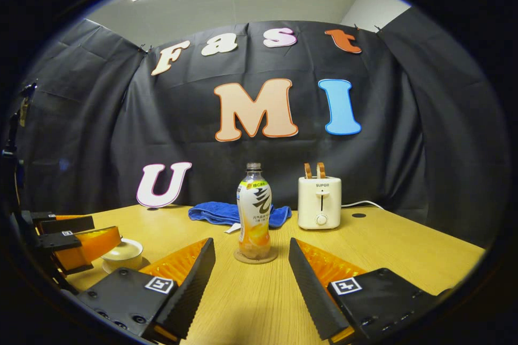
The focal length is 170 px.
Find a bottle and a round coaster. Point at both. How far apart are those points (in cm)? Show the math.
Bottle: at (253, 189), depth ~ 30.8 cm
Round coaster: at (238, 255), depth ~ 33.2 cm
Difference in the image plane ~ 17.8 cm
Depth difference = 33.2 - 30.8 = 2.4 cm
Distance = sqrt(difference in the image plane**2 + depth difference**2) = sqrt(17.8**2 + 2.4**2) = 18.0 cm
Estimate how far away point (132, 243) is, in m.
0.225
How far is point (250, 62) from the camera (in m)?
0.751
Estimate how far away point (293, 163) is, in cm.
75.1
